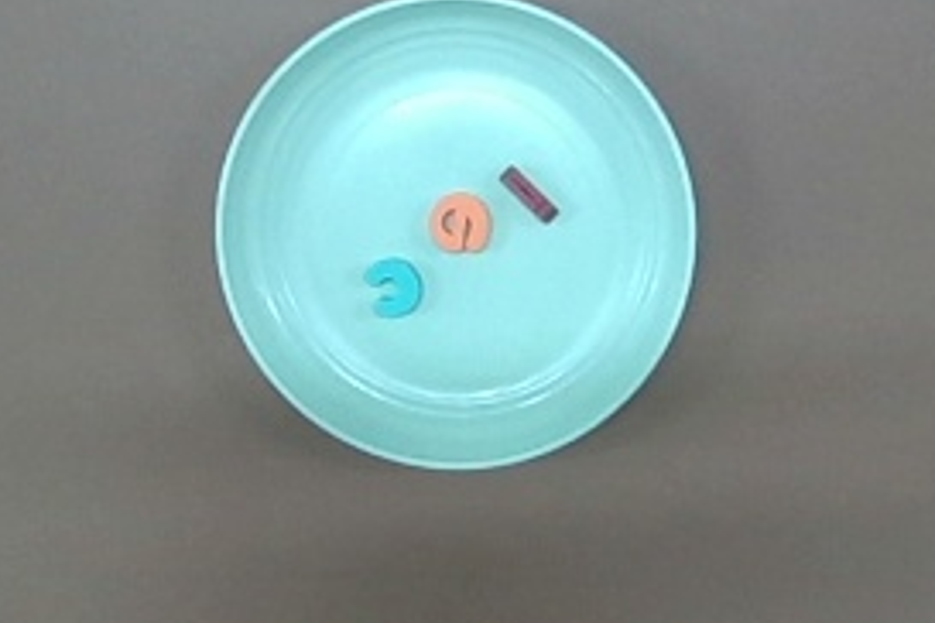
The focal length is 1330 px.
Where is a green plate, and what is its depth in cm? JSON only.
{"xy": [419, 100], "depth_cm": 55.7}
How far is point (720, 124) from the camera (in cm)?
56.7
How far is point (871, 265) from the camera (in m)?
0.58
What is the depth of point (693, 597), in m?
0.60
